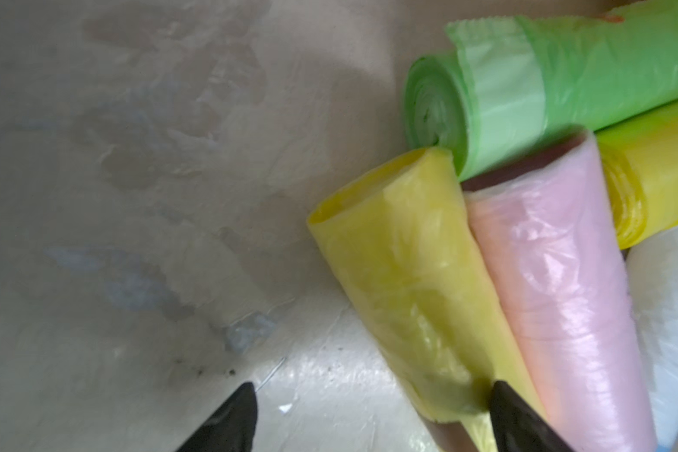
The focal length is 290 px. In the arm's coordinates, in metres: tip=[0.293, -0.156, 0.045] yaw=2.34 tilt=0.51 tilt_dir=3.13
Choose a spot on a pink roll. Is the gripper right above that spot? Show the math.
Pink roll: pixel (556, 292)
Spot straight below the gripper: (351, 353)
Offset right in the image ~ 0.058 m
Offset up in the image ~ 0.030 m
Image right, in the arm's axes = (cos(yaw), sin(yaw)) = (cos(2.34), sin(2.34)) = (-0.696, 0.718)
Image up, in the arm's axes = (-sin(yaw), cos(yaw)) = (-0.718, -0.696)
Move = offset right * image right + offset up * image up = 0.058 * (-0.696, 0.718) + 0.030 * (-0.718, -0.696) = (-0.062, 0.021) m
Target = tip + move = (0.293, -0.156) + (-0.062, 0.021) = (0.231, -0.135) m
Length of the move = sqrt((-0.062)**2 + 0.021**2) = 0.065 m
Lined up (within 0.02 m)? 0.065 >= 0.02, so no
